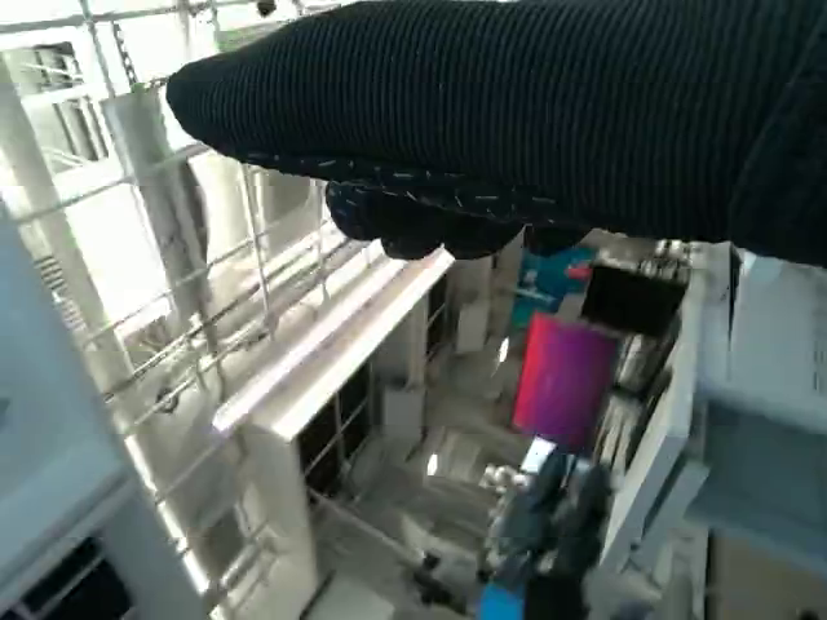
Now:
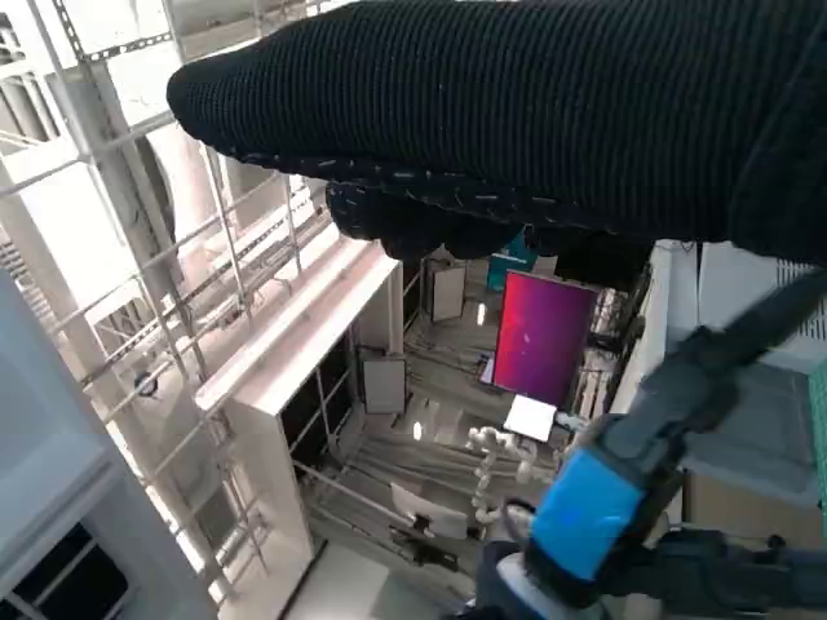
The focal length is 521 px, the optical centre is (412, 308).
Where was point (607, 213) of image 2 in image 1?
on the gripper
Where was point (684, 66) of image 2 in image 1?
on the gripper
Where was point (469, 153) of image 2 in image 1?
on the gripper
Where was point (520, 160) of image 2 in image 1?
on the gripper
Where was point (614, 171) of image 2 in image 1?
on the gripper
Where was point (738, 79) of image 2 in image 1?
on the gripper
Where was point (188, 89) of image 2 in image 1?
on the gripper
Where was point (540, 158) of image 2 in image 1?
on the gripper
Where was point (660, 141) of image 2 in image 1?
on the gripper
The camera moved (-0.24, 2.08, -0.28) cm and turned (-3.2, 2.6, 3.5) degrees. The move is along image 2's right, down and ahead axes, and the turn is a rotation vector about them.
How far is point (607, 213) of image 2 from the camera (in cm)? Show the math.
In image 1: it moves with the camera, so can't triangulate
Estimated depth ≈ 6.7 cm
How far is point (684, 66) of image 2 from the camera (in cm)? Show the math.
In image 1: it moves with the camera, so can't triangulate
Estimated depth ≈ 5.7 cm
